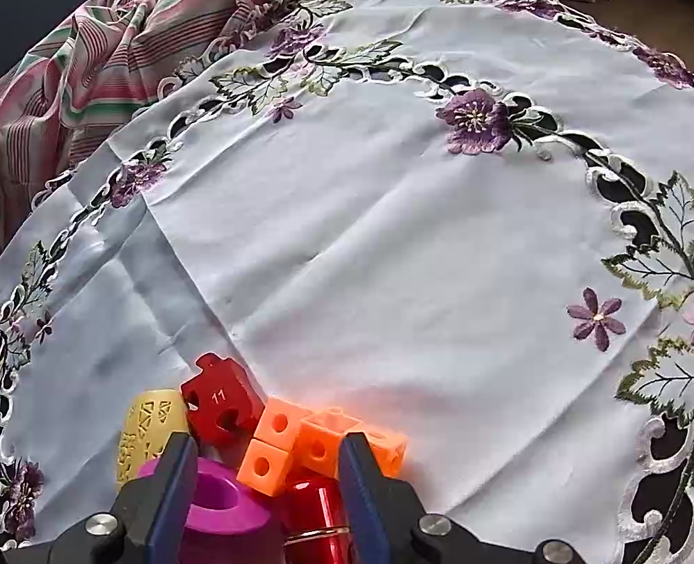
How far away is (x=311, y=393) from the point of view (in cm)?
19.2

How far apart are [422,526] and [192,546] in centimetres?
11.7

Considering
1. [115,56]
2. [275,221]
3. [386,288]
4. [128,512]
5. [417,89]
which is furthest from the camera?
[115,56]

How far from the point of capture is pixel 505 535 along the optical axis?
133 mm

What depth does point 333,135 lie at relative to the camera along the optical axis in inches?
11.20

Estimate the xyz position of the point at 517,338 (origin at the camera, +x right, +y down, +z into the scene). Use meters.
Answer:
(0.076, 0.023, 0.176)

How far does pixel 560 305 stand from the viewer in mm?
177

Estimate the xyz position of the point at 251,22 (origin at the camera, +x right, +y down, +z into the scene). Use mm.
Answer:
(-92, -297, 412)

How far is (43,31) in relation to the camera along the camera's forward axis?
592 mm

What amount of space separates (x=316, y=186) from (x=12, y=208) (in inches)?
17.88

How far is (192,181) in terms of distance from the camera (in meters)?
0.31

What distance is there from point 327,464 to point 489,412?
69 mm

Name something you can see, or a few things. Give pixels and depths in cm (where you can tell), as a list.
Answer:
- embroidered white tablecloth [416, 233]: 22.1 cm
- magenta ring [218, 504]

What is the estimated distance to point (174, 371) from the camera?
8.77 inches

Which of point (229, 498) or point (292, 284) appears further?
point (292, 284)

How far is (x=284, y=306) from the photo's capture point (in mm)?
223

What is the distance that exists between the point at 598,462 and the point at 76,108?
1.809 ft

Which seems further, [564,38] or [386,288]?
[564,38]
